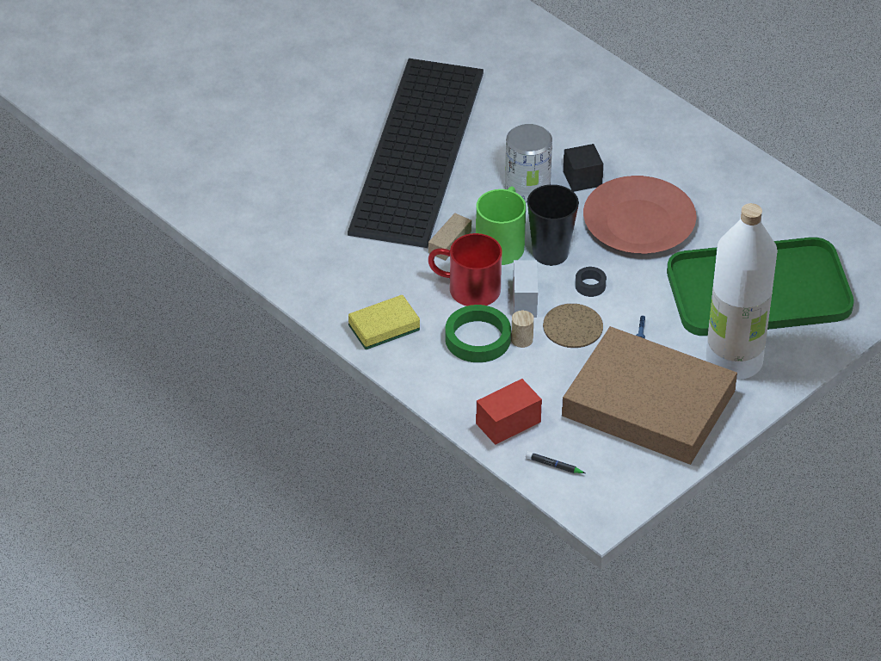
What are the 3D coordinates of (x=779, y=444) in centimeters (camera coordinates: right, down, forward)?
(61.6, 20.7, 512.5)

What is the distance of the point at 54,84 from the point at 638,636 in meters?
1.362

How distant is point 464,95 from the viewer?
4.707m

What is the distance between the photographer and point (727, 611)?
485.5 centimetres

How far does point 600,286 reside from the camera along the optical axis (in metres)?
4.393

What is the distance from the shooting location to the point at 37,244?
215.65 inches

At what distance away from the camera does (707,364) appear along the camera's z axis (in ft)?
13.924

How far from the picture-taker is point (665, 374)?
4.228m

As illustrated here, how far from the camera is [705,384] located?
4215 mm

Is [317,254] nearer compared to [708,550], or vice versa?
[317,254]

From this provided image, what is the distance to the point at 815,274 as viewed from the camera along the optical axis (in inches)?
174.61

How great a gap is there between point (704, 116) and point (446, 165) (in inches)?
17.83

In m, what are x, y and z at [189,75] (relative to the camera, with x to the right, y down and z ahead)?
(-0.423, -0.431, 4.765)

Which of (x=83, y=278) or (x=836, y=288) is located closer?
(x=836, y=288)

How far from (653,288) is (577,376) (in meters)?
0.266

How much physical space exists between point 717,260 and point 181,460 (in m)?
1.329

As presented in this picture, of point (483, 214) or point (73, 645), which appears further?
point (73, 645)
